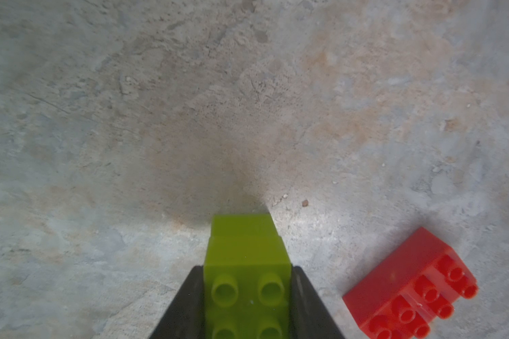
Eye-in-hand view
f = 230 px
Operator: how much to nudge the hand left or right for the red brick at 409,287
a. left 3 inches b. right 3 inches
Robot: b
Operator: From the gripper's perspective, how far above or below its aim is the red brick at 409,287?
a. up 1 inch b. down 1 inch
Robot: b
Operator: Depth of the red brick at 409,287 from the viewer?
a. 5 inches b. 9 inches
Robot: a
